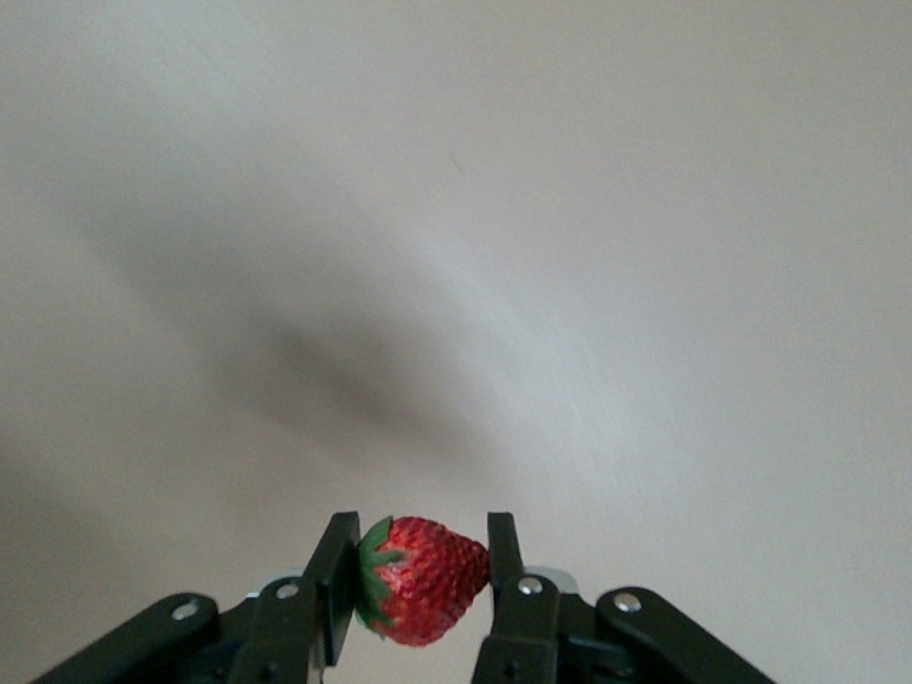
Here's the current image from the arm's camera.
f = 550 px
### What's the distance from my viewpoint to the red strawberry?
142 mm.

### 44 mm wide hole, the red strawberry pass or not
Yes.

